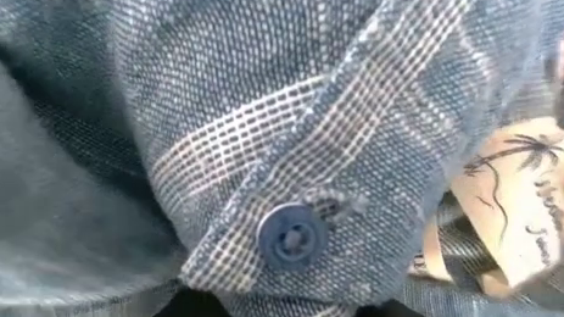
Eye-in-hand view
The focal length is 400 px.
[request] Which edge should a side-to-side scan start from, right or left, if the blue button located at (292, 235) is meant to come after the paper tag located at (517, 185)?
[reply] right
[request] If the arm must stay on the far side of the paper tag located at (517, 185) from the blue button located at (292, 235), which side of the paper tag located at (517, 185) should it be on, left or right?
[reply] right
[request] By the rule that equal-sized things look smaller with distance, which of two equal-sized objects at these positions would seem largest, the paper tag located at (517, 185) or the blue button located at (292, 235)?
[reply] the blue button
